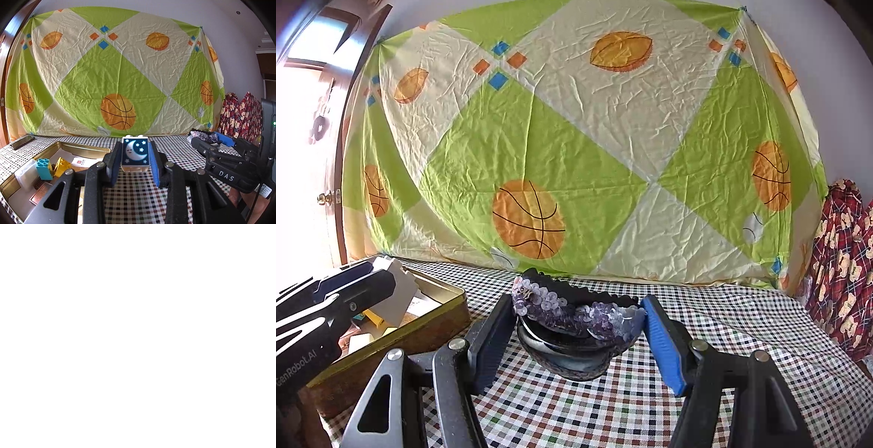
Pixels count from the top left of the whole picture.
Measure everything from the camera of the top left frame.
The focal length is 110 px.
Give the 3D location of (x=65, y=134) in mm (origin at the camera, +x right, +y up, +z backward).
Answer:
(-342, -79, -435)

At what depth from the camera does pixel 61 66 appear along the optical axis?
1.134ft

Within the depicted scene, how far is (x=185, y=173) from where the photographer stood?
6.9 centimetres

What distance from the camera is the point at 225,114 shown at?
0.598 meters

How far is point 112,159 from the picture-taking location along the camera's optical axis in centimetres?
8.6

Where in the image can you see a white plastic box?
(25, 174)

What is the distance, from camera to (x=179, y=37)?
1.479 feet

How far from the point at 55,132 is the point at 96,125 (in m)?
0.233

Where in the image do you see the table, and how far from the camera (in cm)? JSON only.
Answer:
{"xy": [138, 195], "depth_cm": 18.0}

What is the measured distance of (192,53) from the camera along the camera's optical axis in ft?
1.585

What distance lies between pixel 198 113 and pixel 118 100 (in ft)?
1.544

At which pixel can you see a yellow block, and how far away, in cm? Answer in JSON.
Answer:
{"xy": [63, 166], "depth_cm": 17.4}

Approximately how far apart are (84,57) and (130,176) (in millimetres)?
481

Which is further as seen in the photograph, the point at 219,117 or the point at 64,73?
the point at 219,117

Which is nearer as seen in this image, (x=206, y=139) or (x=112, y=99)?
(x=206, y=139)

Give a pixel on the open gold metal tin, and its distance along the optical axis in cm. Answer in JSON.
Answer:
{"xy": [83, 150], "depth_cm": 28.8}

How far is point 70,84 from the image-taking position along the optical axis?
377mm

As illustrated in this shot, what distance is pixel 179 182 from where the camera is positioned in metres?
0.057

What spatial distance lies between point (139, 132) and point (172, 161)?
22.5cm

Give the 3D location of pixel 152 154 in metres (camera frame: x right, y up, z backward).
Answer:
(0.017, -0.036, -0.100)

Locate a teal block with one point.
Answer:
[43, 169]

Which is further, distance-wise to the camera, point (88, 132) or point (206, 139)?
point (88, 132)
